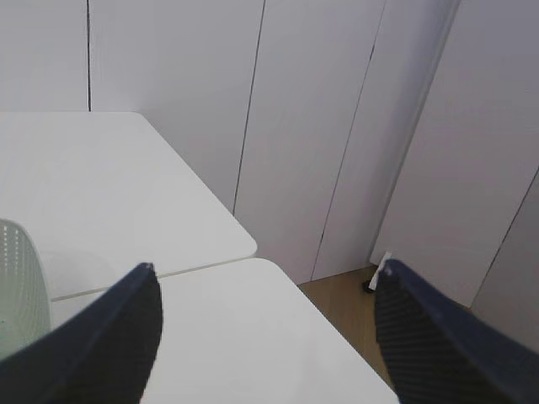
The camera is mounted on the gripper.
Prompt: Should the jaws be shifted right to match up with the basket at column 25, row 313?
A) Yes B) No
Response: B

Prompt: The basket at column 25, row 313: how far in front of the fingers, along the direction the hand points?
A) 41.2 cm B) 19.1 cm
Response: B

